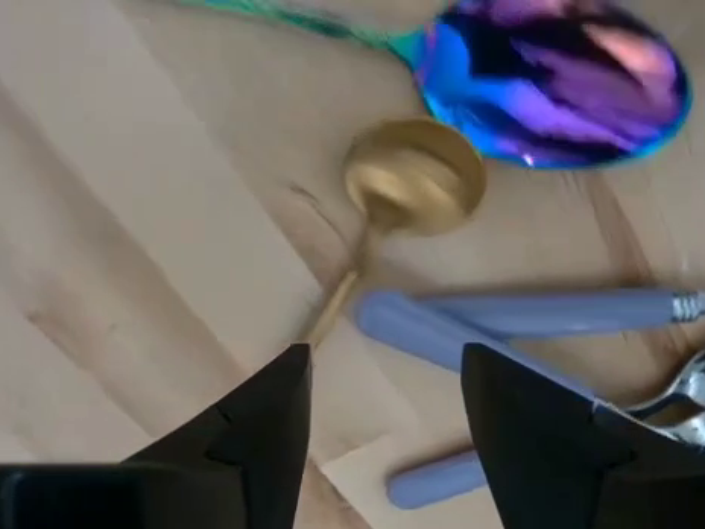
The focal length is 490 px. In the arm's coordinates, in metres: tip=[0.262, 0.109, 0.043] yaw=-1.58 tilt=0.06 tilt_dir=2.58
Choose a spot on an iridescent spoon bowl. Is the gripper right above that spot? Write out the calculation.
Iridescent spoon bowl: pixel (556, 76)
Going straight down, the gripper lands at: (385, 268)
Gap right in the image ≈ 0.037 m
Gap up in the image ≈ 0.057 m
Image right, in the arm's axes = (cos(yaw), sin(yaw)) = (cos(-1.58), sin(-1.58)) = (-0.009, -1.000)
Image up, in the arm's axes = (-sin(yaw), cos(yaw)) = (1.000, -0.009)
Move = gap right · image right + gap up · image up = 0.037 · (-0.009, -1.000) + 0.057 · (1.000, -0.009) = (0.057, -0.038) m
Target = tip + move = (0.262, 0.109) + (0.057, -0.038) = (0.319, 0.071) m
Distance to move = √(0.057² + (-0.038)²) = 0.069 m
Lined up (within 0.02 m)? 0.069 ≥ 0.02, so no
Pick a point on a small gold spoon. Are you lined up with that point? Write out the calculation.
Small gold spoon: pixel (414, 174)
Going straight down, the gripper lands at: (385, 268)
Gap right in the image ≈ 0.006 m
Gap up in the image ≈ 0.033 m
Image right, in the arm's axes = (cos(yaw), sin(yaw)) = (cos(-1.58), sin(-1.58)) = (-0.009, -1.000)
Image up, in the arm's axes = (-sin(yaw), cos(yaw)) = (1.000, -0.009)
Move = gap right · image right + gap up · image up = 0.006 · (-0.009, -1.000) + 0.033 · (1.000, -0.009) = (0.033, -0.006) m
Target = tip + move = (0.262, 0.109) + (0.033, -0.006) = (0.295, 0.103) m
Distance to move = √(0.033² + (-0.006)²) = 0.034 m
Lined up (within 0.02 m)? 0.034 ≥ 0.02, so no
